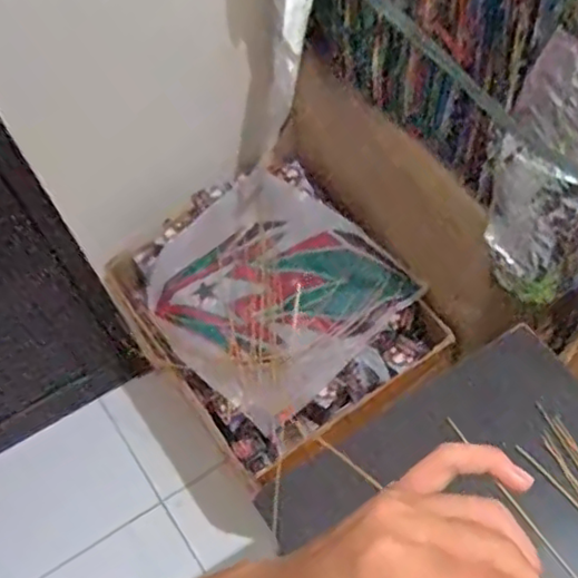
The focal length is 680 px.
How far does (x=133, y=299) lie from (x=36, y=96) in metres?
0.395

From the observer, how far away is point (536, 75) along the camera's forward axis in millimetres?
750

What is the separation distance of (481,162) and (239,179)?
58.7cm

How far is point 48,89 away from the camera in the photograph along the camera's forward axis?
3.767 ft

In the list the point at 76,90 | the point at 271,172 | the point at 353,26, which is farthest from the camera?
the point at 271,172

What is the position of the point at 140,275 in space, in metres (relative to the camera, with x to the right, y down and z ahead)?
(-0.286, -0.010, 1.406)

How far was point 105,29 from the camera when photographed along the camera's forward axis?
1.148 m

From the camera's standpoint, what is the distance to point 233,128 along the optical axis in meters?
1.467

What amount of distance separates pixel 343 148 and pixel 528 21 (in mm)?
498

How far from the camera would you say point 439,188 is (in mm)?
1161

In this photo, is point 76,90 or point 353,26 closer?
point 353,26

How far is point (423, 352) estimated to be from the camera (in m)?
1.184

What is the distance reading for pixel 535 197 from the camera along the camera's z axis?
2.824ft

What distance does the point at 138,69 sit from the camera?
1.217 meters

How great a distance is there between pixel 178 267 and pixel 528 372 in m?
0.686

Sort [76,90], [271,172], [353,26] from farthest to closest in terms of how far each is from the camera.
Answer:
[271,172], [76,90], [353,26]

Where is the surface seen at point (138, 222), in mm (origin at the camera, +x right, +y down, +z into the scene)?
(-297, -116, 1473)

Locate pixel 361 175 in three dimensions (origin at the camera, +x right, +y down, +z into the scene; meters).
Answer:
(0.130, -0.181, 1.227)

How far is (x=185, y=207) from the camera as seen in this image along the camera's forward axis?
4.586 feet

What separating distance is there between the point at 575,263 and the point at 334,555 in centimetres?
73.3

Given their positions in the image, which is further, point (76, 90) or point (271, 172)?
point (271, 172)

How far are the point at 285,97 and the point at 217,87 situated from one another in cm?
27.9
